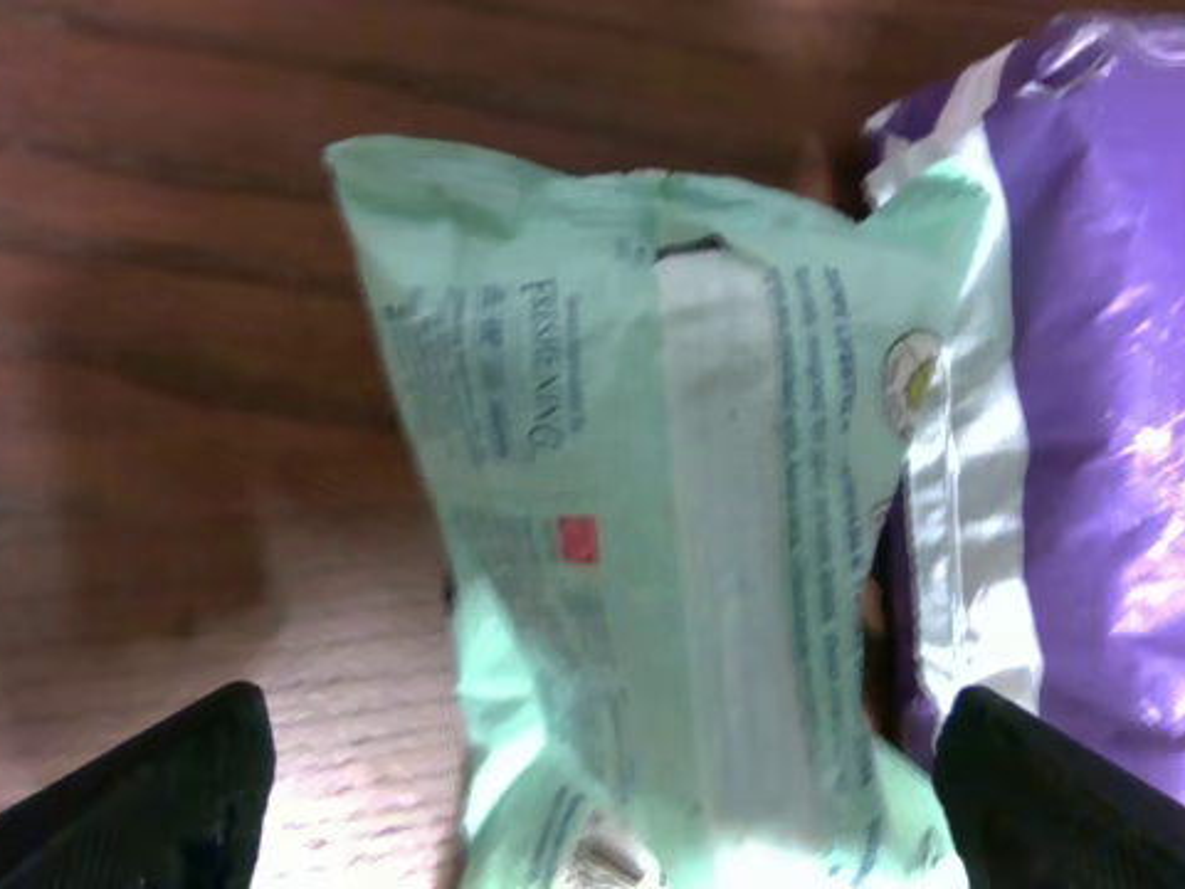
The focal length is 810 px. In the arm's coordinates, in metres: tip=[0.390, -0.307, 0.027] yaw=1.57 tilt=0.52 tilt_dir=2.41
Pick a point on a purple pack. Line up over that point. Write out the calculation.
Purple pack: at (1141, 509)
Where the gripper would land: (593, 730)
Gap right in the image ≈ 0.064 m
Gap up in the image ≈ 0.026 m
Image right, in the arm's axes = (cos(yaw), sin(yaw)) = (cos(1.57), sin(1.57)) = (0.001, 1.000)
Image up, in the arm's axes = (-sin(yaw), cos(yaw)) = (-1.000, 0.001)
Move = gap right × image right + gap up × image up = 0.064 × (0.001, 1.000) + 0.026 × (-1.000, 0.001) = (-0.026, 0.064) m
Goal = tip + move = (0.390, -0.307) + (-0.026, 0.064) = (0.364, -0.243) m
Distance to move = √((-0.026)² + 0.064²) = 0.069 m
Lined up already (within 0.02 m)? 0.069 ≥ 0.02, so no
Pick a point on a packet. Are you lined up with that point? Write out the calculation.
Packet: at (652, 329)
Where the gripper would land: (593, 730)
Gap right in the image ≈ 0.002 m
Gap up in the image ≈ 0.046 m
Image right, in the arm's axes = (cos(yaw), sin(yaw)) = (cos(1.57), sin(1.57)) = (0.001, 1.000)
Image up, in the arm's axes = (-sin(yaw), cos(yaw)) = (-1.000, 0.001)
Move = gap right × image right + gap up × image up = 0.002 × (0.001, 1.000) + 0.046 × (-1.000, 0.001) = (-0.046, 0.002) m
Goal = tip + move = (0.390, -0.307) + (-0.046, 0.002) = (0.344, -0.305) m
Distance to move = √((-0.046)² + 0.002²) = 0.046 m
Lined up (within 0.02 m)? 0.046 ≥ 0.02, so no
